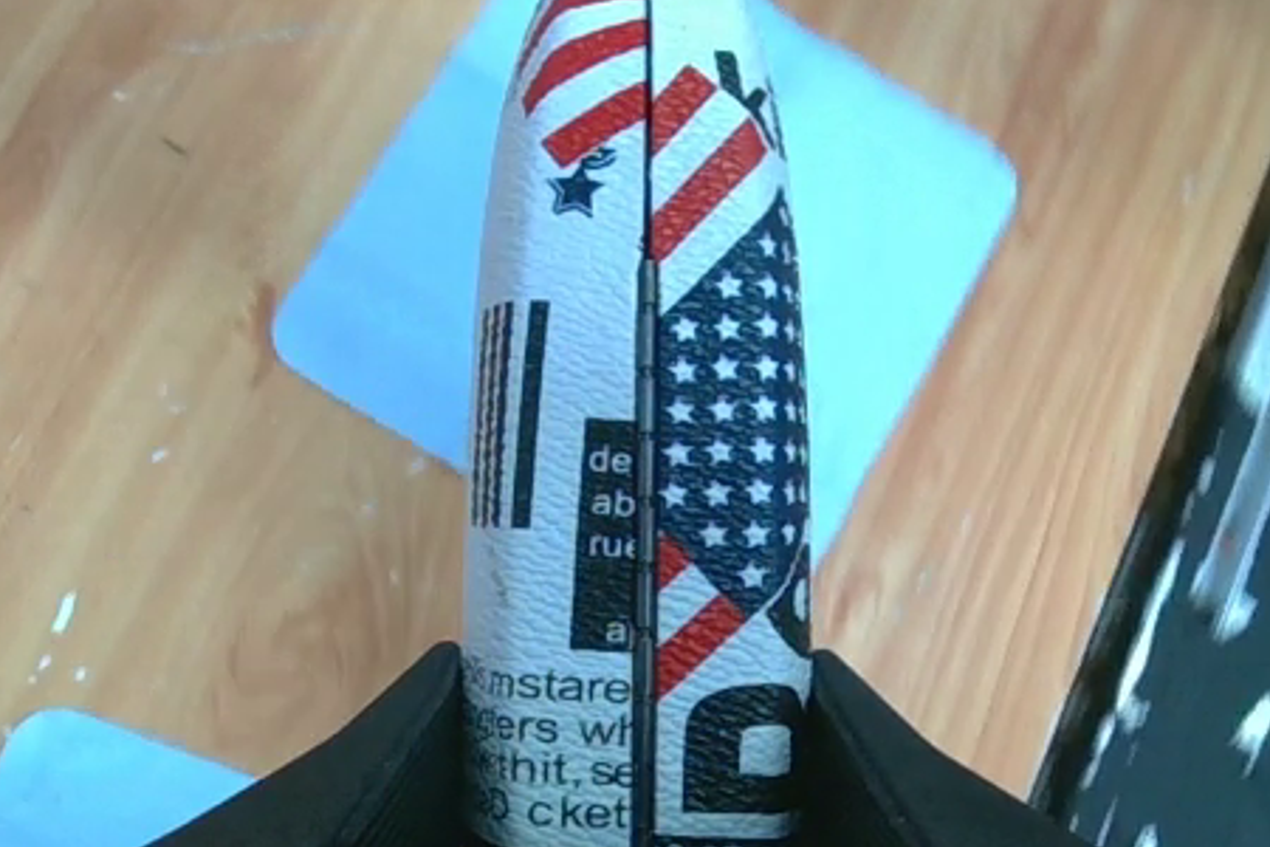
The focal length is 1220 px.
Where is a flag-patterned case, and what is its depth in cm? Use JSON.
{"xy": [636, 537], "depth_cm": 11.8}
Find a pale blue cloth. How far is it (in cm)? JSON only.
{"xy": [901, 182], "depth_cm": 30.1}
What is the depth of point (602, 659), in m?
0.118
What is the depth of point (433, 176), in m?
0.280
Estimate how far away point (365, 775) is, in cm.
10.2
